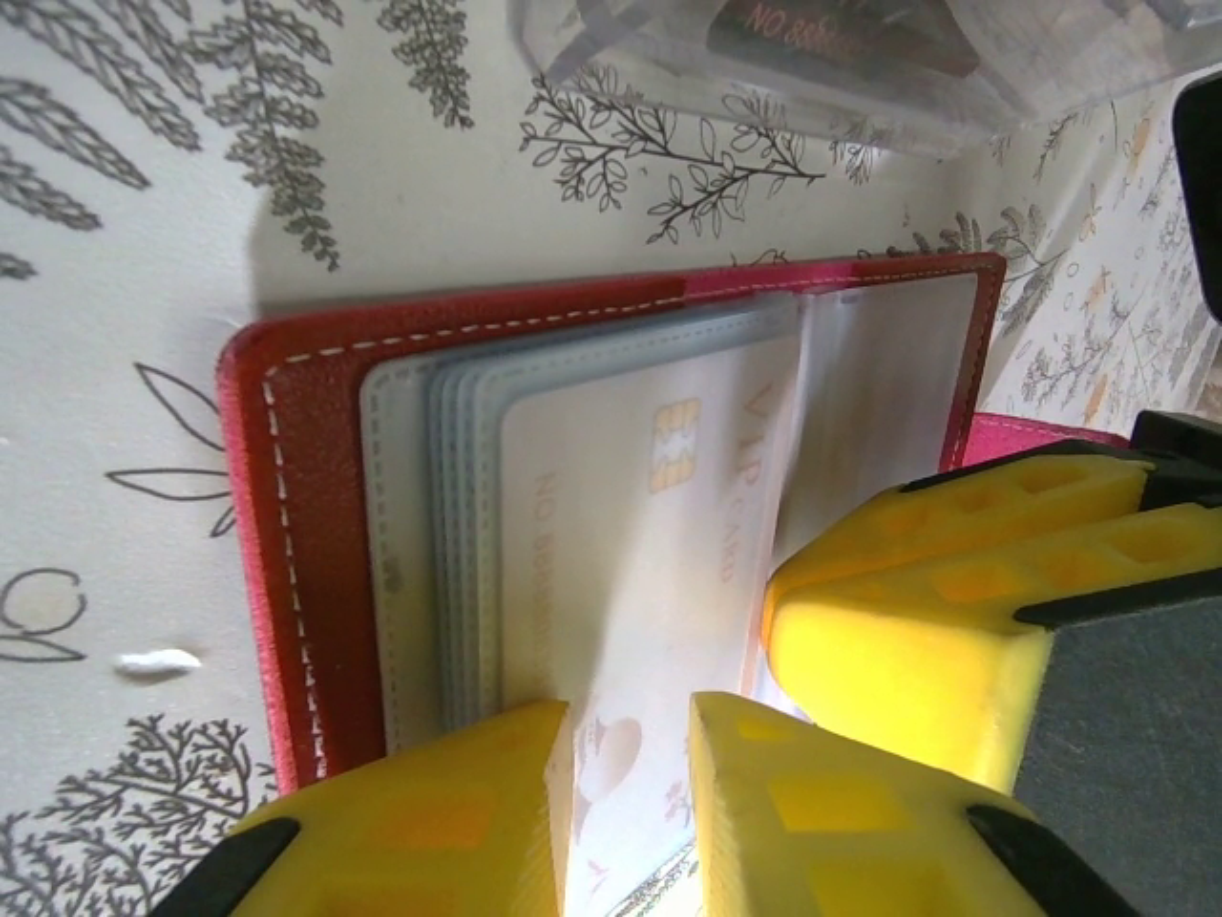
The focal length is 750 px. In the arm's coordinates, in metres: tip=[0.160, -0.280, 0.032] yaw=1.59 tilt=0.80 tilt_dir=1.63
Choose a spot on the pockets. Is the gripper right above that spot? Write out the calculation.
Pockets: at (422, 556)
Spot straight below the gripper: (592, 704)
Offset right in the image ≈ -0.019 m
Offset up in the image ≈ 0.030 m
Image right, in the arm's axes = (cos(yaw), sin(yaw)) = (cos(1.59), sin(1.59)) = (-0.019, 1.000)
Image up, in the arm's axes = (-sin(yaw), cos(yaw)) = (-1.000, -0.019)
Move = offset right × image right + offset up × image up = -0.019 × (-0.019, 1.000) + 0.030 × (-1.000, -0.019) = (-0.030, -0.020) m
New position = tip + move = (0.160, -0.280) + (-0.030, -0.020) = (0.130, -0.300) m
Length of the move = √((-0.030)² + (-0.020)²) = 0.036 m
Lined up (within 0.02 m)? 0.036 ≥ 0.02, so no
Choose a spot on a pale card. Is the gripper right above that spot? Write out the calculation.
Pale card: at (650, 516)
Spot straight below the gripper: (592, 704)
Offset right in the image ≈ 0.010 m
Offset up in the image ≈ 0.025 m
Image right, in the arm's axes = (cos(yaw), sin(yaw)) = (cos(1.59), sin(1.59)) = (-0.019, 1.000)
Image up, in the arm's axes = (-sin(yaw), cos(yaw)) = (-1.000, -0.019)
Move = offset right × image right + offset up × image up = 0.010 × (-0.019, 1.000) + 0.025 × (-1.000, -0.019) = (-0.025, 0.010) m
New position = tip + move = (0.160, -0.280) + (-0.025, 0.010) = (0.135, -0.270) m
Length of the move = √((-0.025)² + 0.010²) = 0.027 m
Lined up (within 0.02 m)? 0.027 ≥ 0.02, so no
